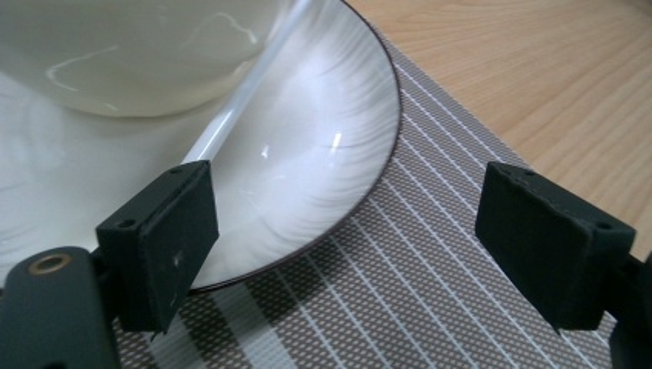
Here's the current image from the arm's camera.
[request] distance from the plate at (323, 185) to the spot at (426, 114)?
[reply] About 8.4 cm.
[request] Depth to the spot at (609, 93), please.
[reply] About 22.7 cm.
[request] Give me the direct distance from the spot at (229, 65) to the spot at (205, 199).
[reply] About 5.1 cm.
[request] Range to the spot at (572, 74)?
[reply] About 23.1 cm.
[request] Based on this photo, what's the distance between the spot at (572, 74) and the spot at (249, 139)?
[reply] About 23.0 cm.
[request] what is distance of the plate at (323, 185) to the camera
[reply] About 13.2 cm.
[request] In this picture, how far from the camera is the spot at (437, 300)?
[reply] About 12.7 cm.
